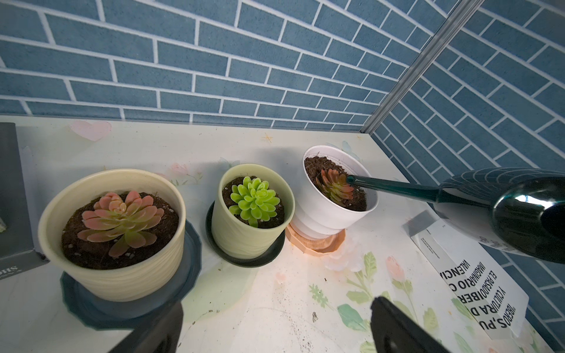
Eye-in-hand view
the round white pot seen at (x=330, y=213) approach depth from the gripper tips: 16 cm.
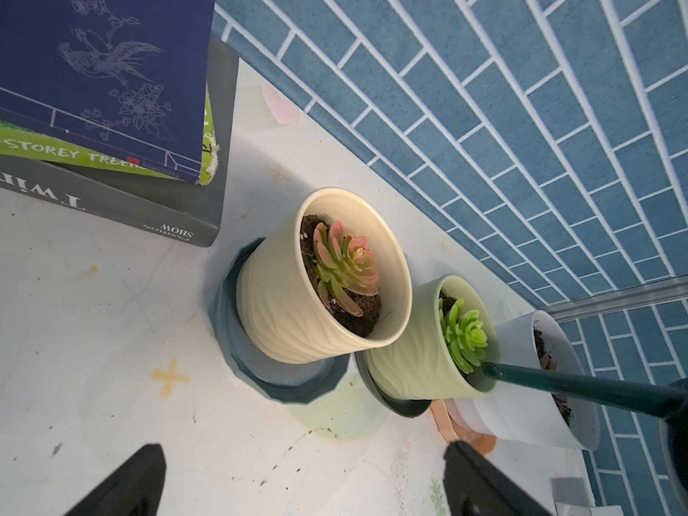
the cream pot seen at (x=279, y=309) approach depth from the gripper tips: 9 cm.
